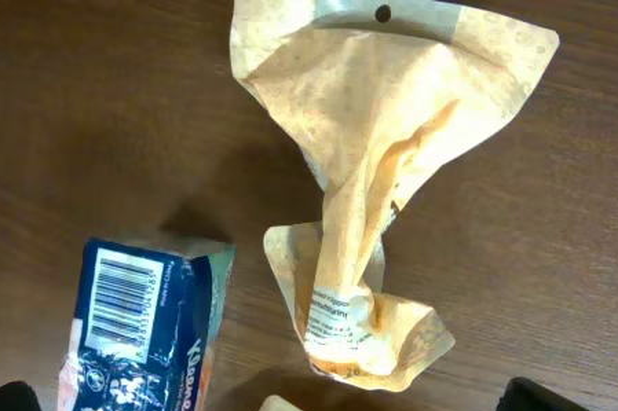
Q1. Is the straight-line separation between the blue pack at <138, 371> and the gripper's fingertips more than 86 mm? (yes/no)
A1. Yes.

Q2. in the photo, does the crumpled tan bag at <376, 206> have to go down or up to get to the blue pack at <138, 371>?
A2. down

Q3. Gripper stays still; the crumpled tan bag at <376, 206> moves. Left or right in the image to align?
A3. left

